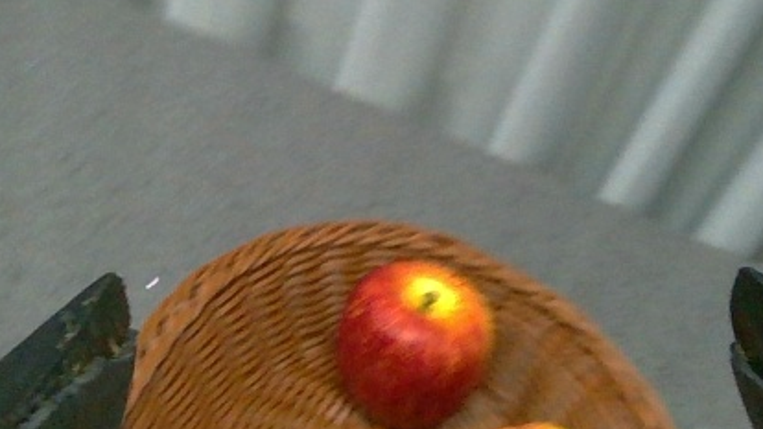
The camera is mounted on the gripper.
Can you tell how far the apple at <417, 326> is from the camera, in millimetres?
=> 317 mm
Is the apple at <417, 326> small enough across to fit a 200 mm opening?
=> Yes
